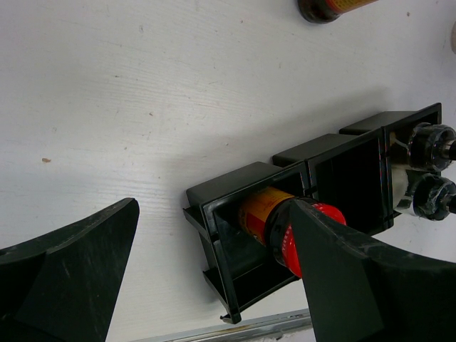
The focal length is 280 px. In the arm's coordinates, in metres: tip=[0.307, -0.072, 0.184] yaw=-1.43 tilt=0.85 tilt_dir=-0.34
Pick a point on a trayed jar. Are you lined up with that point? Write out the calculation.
Trayed jar: at (271, 217)
Spot straight below the gripper: (145, 167)
Offset right in the image ≈ 0.087 m
Offset up in the image ≈ -0.038 m
Image right, in the arm's axes = (cos(yaw), sin(yaw)) = (cos(-1.43), sin(-1.43)) = (0.140, -0.990)
Image up, in the arm's axes = (-sin(yaw), cos(yaw)) = (0.990, 0.140)
Move = offset right × image right + offset up × image up = 0.087 × (0.140, -0.990) + (-0.038) × (0.990, 0.140) = (-0.025, -0.091) m
Target = tip + move = (0.307, -0.072) + (-0.025, -0.091) = (0.282, -0.163) m
Distance to move = √((-0.025)² + (-0.091)²) = 0.094 m
Lined up (within 0.02 m)? 0.094 ≥ 0.02, so no
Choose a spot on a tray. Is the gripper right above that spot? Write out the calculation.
Tray: at (214, 235)
Spot straight below the gripper: (145, 167)
Offset right in the image ≈ 0.044 m
Offset up in the image ≈ -0.056 m
Image right, in the arm's axes = (cos(yaw), sin(yaw)) = (cos(-1.43), sin(-1.43)) = (0.140, -0.990)
Image up, in the arm's axes = (-sin(yaw), cos(yaw)) = (0.990, 0.140)
Move = offset right × image right + offset up × image up = 0.044 × (0.140, -0.990) + (-0.056) × (0.990, 0.140) = (-0.049, -0.051) m
Target = tip + move = (0.307, -0.072) + (-0.049, -0.051) = (0.258, -0.123) m
Distance to move = √((-0.049)² + (-0.051)²) = 0.071 m
Lined up (within 0.02 m)? 0.071 ≥ 0.02, so no
